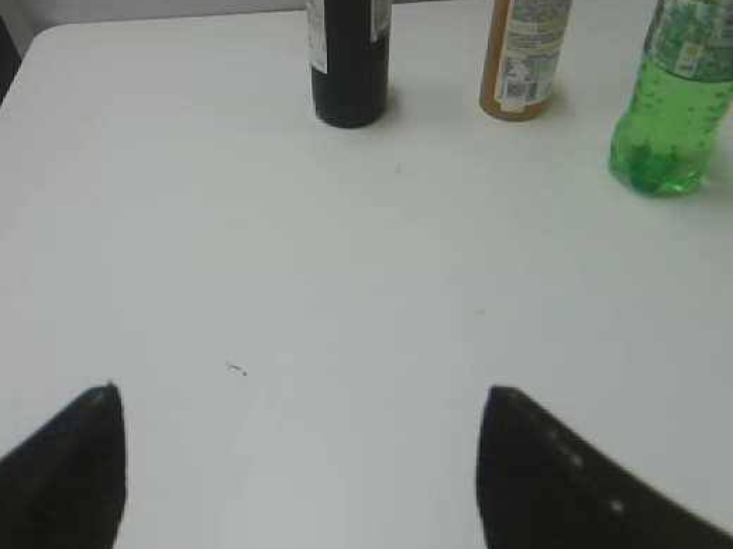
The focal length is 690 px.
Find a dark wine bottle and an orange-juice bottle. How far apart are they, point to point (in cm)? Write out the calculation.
Dark wine bottle: at (348, 28), depth: about 47.3 cm
Orange-juice bottle: at (529, 28), depth: about 45.7 cm
Difference across the image: about 11.7 cm
Depth difference = 47.3 - 45.7 = 1.6 cm
Straight-line distance = sqrt(difference across the image^2 + depth difference^2) = sqrt(11.7^2 + 1.6^2) = 11.8 cm
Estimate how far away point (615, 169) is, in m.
0.46
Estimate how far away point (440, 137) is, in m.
0.52
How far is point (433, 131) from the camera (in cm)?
51.9
